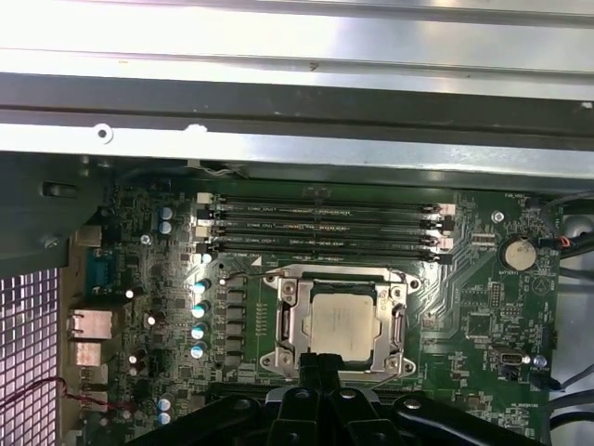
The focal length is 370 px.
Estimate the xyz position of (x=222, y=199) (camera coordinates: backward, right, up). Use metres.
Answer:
(-0.236, -0.047, 0.019)

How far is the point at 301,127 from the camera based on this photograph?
0.090m

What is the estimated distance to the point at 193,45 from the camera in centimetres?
25.6

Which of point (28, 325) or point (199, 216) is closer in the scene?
point (28, 325)

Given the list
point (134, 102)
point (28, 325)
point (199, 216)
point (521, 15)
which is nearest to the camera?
point (134, 102)

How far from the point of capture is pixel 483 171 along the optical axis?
0.091m

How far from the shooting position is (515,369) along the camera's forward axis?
23.9cm

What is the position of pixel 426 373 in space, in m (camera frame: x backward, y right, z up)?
(-0.246, 0.088, -0.098)

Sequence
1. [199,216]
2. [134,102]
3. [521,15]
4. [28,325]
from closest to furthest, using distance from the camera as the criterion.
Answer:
1. [134,102]
2. [28,325]
3. [199,216]
4. [521,15]

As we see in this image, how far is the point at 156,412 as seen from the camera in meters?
0.247

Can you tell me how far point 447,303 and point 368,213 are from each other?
81 mm

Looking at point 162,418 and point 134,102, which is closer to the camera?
point 134,102

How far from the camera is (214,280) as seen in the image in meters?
0.243

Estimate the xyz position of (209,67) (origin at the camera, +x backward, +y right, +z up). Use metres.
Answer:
(-0.259, -0.061, 0.114)

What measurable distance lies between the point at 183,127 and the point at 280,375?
7.84 inches

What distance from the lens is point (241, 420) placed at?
104mm

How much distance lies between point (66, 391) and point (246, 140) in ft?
0.694

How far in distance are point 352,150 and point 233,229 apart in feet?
0.526

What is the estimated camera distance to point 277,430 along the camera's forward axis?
0.092 meters

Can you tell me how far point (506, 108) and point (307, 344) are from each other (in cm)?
18.6

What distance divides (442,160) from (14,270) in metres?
0.193

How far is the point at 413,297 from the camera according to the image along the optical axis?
244 millimetres

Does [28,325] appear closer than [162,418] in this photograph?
Yes
